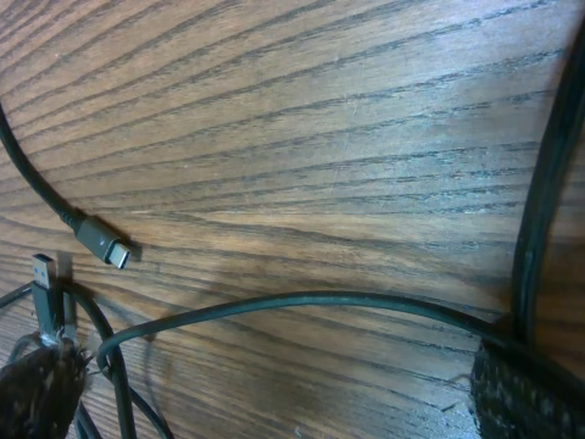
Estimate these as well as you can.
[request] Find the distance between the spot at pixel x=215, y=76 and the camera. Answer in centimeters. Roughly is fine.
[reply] 12 cm.
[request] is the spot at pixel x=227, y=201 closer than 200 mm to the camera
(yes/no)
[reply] Yes.
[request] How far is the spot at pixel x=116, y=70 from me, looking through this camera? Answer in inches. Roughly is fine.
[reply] 5 in.
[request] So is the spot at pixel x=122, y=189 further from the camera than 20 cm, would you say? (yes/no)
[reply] No.
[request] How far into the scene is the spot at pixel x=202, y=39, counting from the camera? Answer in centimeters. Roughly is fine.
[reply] 12 cm.
